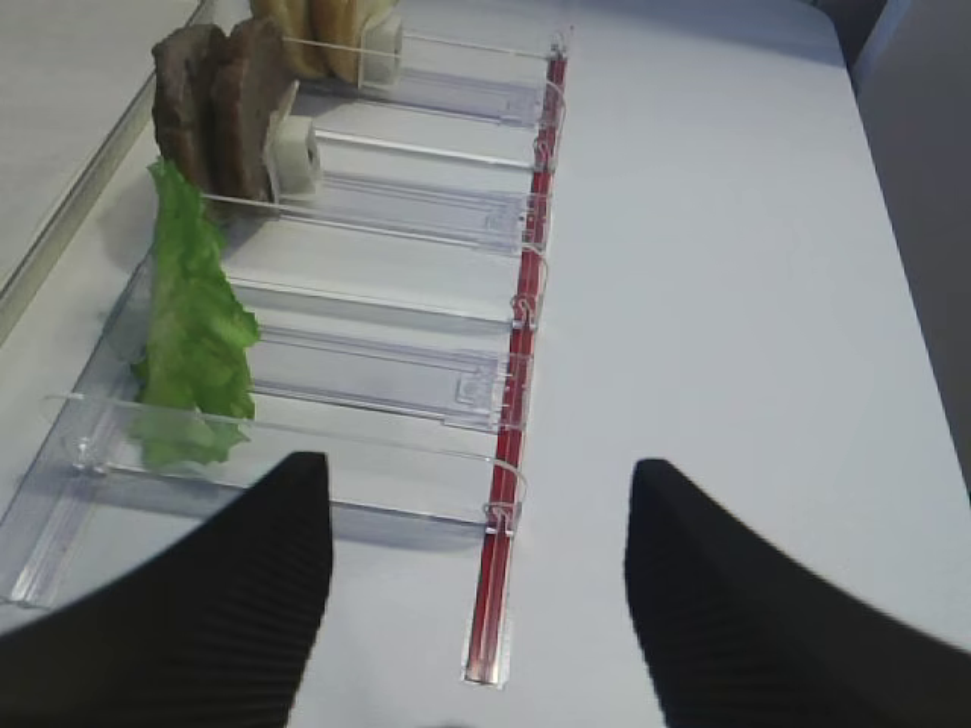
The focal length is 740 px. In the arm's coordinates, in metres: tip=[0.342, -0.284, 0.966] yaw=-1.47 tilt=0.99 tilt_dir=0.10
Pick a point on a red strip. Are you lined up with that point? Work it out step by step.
Red strip: at (496, 549)
Where the gripper would land if it went straight down: (481, 693)
Error right in the picture ≈ 0.005 m
Error up in the picture ≈ 0.052 m
Picture right, in the arm's axes = (cos(yaw), sin(yaw)) = (cos(-1.47), sin(-1.47)) = (0.101, -0.995)
Picture up, in the arm's axes = (-sin(yaw), cos(yaw)) = (0.995, 0.101)
Move = error right * picture right + error up * picture up = 0.005 * (0.101, -0.995) + 0.052 * (0.995, 0.101) = (0.052, 0.000) m
Target = tip + move = (0.342, -0.284) + (0.052, 0.000) = (0.394, -0.284) m
Length of the move = sqrt(0.052^2 + 0.000^2) = 0.052 m
Lined up (within 0.02 m)? 0.052 >= 0.02, so no
